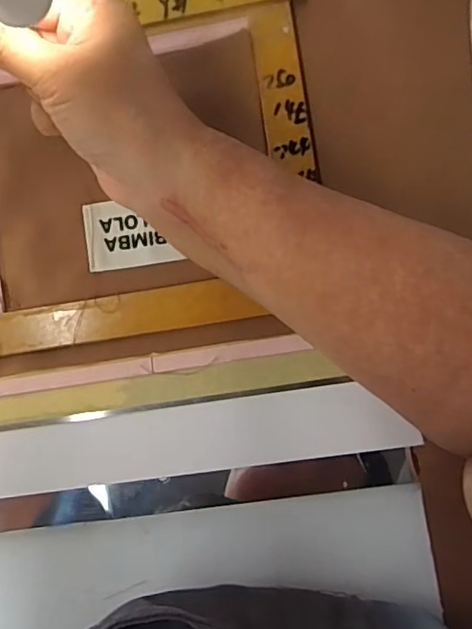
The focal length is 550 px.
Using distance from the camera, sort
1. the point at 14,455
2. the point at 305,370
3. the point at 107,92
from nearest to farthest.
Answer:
the point at 107,92
the point at 305,370
the point at 14,455

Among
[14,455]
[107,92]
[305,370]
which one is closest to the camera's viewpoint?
[107,92]

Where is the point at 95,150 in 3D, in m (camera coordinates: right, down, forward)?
(-0.064, -0.075, 0.252)

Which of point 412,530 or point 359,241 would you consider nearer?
point 359,241

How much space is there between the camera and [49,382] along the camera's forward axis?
325 millimetres

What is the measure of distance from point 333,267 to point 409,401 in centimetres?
7.6

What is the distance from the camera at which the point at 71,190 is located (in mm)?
335

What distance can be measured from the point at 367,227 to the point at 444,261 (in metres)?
0.036

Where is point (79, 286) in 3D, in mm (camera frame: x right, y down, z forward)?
(-93, -16, 326)

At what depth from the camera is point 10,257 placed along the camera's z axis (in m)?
0.330

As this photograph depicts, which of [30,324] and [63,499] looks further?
[63,499]

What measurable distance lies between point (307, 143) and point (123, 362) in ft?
0.548

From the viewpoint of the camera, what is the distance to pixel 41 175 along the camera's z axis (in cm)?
33.7

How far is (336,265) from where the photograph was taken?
242mm

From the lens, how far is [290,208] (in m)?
0.247

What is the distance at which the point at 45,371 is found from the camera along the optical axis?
1.067 ft

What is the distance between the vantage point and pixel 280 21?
12.99 inches

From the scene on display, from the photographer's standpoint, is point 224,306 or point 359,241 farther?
point 224,306

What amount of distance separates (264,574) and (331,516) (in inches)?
2.14

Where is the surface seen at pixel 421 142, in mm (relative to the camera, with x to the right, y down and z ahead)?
(107, -99, 325)

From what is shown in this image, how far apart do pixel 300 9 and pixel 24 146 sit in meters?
0.186

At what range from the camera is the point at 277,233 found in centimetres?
24.5

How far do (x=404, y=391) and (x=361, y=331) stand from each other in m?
0.037
